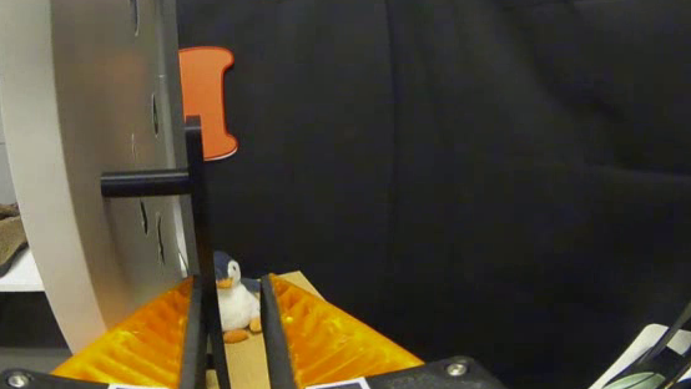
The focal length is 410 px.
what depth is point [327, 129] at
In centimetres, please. I'd say 113.1 cm.
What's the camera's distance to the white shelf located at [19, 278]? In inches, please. It's about 15.1 in away.
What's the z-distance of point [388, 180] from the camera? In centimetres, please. 128.6 cm or so.
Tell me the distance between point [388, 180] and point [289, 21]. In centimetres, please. About 62.1 cm apart.
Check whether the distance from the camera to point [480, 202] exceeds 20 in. yes
